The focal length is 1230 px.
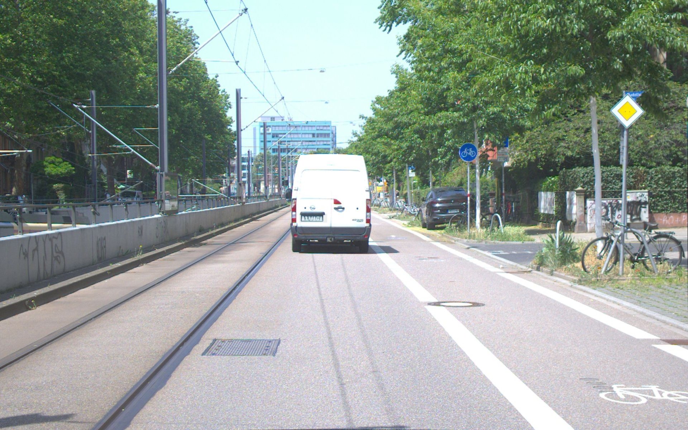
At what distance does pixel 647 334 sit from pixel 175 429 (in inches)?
281

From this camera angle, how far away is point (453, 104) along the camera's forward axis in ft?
136

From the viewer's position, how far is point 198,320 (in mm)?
14457

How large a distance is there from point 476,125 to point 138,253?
24061mm

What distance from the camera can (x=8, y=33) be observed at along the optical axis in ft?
246

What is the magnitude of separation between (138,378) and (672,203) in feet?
106

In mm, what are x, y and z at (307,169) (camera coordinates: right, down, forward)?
(-850, -1008, 30172)

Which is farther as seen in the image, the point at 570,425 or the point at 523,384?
the point at 523,384

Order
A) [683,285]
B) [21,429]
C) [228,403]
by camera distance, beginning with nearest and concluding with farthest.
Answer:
1. [21,429]
2. [228,403]
3. [683,285]

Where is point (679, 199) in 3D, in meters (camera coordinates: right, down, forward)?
(11.00, -0.37, 39.91)

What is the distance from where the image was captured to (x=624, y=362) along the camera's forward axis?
36.9 ft

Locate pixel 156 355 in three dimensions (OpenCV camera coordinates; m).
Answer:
(-1.73, 1.35, 11.45)

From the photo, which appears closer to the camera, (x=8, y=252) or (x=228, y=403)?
(x=228, y=403)

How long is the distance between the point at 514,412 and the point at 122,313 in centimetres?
791

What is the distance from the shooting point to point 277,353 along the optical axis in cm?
1165

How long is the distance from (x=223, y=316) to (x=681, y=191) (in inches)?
1087

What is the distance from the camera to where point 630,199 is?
3945 cm

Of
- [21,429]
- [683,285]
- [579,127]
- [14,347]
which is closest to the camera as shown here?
[21,429]

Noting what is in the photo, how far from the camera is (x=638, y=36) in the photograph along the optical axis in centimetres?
2064

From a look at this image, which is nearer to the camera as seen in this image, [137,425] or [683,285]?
[137,425]

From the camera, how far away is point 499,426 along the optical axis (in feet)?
26.5

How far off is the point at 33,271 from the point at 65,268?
84.2 inches

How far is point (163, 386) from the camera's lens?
980 cm
